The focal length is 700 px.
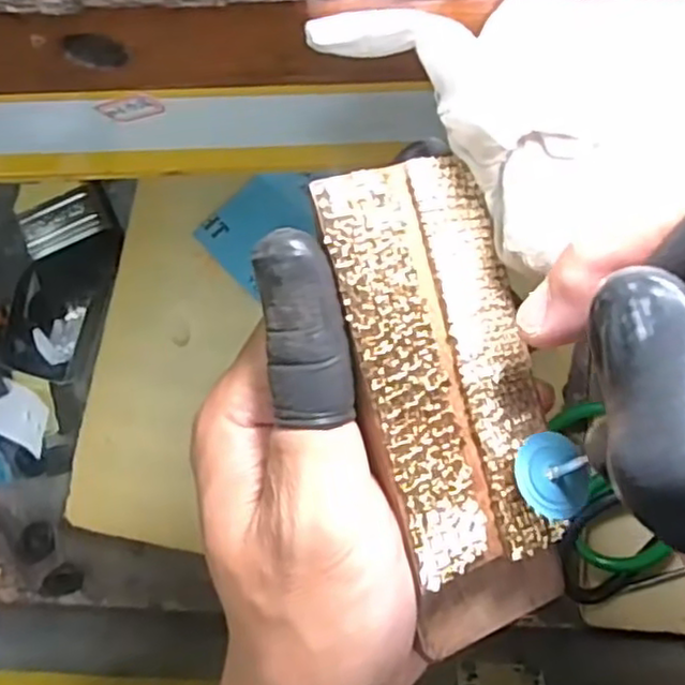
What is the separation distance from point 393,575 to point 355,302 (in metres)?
0.066

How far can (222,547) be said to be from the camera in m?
0.182

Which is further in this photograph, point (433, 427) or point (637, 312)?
point (433, 427)

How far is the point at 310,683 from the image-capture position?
0.577ft

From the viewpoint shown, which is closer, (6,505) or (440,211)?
(440,211)

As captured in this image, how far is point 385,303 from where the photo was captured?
0.172 m

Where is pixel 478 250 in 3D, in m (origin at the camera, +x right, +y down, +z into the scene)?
(0.036, -0.025, 0.180)

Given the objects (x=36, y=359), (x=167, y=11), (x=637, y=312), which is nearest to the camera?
(x=637, y=312)

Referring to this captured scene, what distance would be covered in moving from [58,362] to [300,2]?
31.0cm

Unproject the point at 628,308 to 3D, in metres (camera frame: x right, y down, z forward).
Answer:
(0.048, -0.006, 0.111)

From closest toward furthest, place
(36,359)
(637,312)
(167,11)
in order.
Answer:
(637,312), (167,11), (36,359)

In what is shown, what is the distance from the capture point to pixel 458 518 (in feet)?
0.588

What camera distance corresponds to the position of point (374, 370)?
17.2 centimetres

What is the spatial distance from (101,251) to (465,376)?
300mm

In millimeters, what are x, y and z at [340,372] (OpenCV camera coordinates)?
(0, 7, 174)

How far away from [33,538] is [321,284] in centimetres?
33.9

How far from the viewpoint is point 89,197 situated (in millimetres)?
414

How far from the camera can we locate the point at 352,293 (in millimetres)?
170

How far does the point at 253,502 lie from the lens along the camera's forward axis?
0.184 metres

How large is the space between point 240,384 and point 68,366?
261mm

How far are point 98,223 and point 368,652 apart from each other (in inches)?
12.45

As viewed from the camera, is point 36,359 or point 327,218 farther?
point 36,359

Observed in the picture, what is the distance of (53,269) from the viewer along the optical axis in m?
0.426
